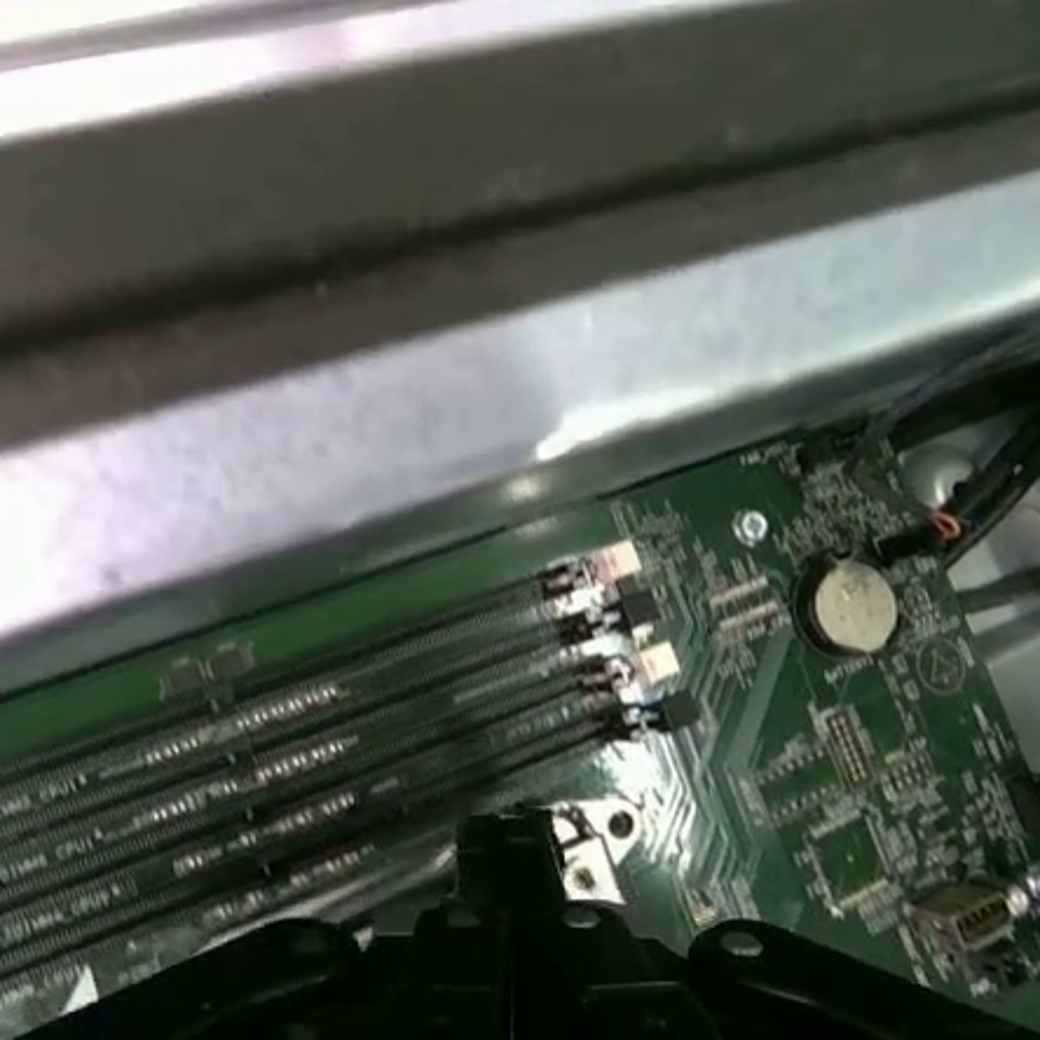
* **the round coin battery at x=851, y=605 grasp width:** 2 cm
